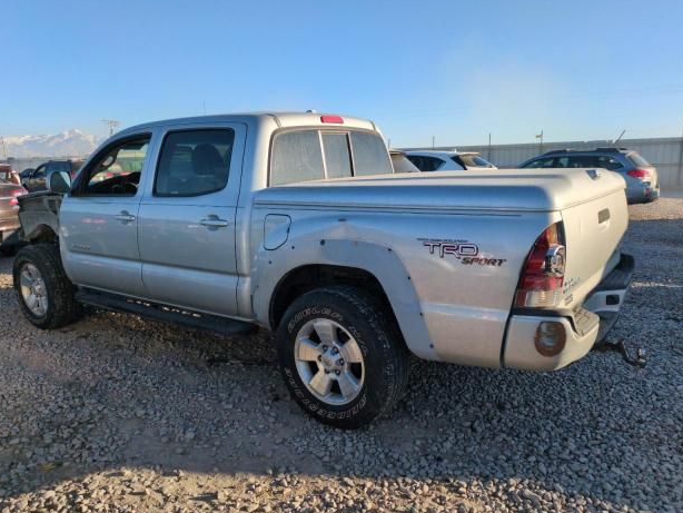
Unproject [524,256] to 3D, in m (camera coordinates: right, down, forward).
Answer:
(0.85, 0.00, 2.48)

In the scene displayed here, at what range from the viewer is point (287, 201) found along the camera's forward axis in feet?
10.9

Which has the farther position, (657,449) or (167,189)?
(167,189)

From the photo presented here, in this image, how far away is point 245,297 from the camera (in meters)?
3.60

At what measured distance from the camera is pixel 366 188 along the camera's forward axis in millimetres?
3053

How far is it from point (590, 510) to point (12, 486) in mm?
2889

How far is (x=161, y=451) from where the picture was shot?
307 centimetres

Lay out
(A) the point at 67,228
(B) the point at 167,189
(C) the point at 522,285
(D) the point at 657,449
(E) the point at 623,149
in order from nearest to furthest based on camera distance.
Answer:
(C) the point at 522,285, (D) the point at 657,449, (B) the point at 167,189, (A) the point at 67,228, (E) the point at 623,149

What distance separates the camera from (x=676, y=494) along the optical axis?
258cm

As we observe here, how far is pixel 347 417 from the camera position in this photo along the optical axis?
3155 mm

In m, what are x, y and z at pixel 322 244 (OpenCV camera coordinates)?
(-0.11, -0.07, 3.14)

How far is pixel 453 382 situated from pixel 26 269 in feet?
14.2

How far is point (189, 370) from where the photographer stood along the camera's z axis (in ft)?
13.7

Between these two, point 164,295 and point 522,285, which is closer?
point 522,285

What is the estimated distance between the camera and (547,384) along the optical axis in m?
3.80

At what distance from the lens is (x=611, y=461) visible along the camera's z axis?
9.44 ft

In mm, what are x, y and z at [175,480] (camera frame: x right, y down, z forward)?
(-879, 1181, 2803)

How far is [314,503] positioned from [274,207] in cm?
173

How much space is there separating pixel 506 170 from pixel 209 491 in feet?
9.40

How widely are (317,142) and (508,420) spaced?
242 centimetres

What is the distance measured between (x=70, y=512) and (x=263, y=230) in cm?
183

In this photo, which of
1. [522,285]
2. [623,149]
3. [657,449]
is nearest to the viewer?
[522,285]

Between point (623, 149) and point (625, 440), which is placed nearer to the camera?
point (625, 440)
